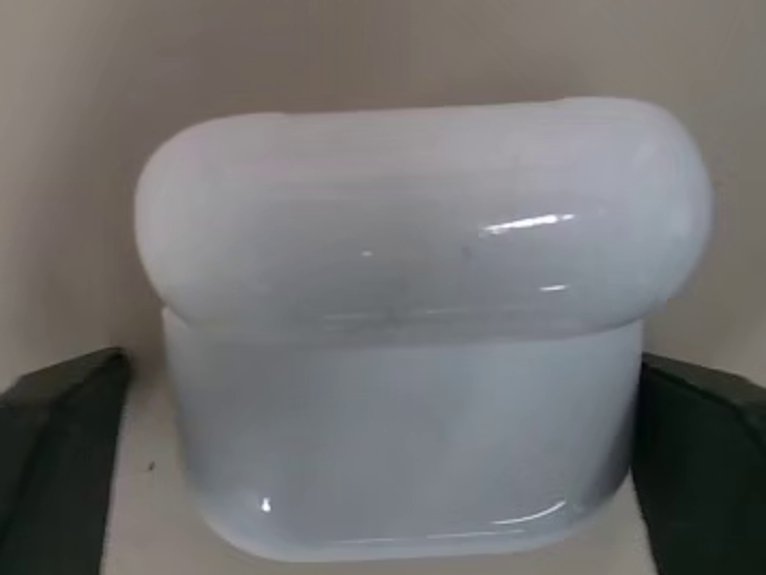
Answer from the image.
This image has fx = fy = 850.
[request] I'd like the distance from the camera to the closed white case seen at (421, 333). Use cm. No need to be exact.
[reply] 8 cm
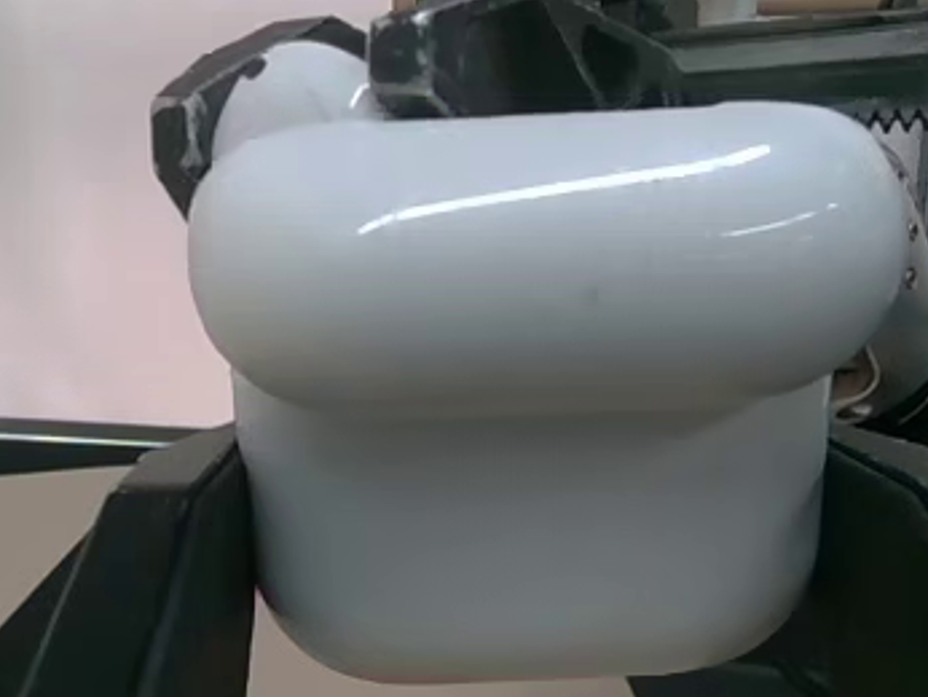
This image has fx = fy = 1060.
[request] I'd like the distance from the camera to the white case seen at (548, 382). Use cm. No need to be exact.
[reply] 7 cm
